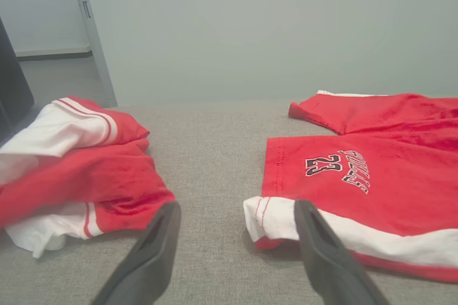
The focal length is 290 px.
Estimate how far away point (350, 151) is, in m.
0.276
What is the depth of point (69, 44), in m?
2.166
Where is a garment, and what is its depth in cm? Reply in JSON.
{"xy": [72, 185], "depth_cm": 20.9}
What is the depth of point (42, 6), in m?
2.008
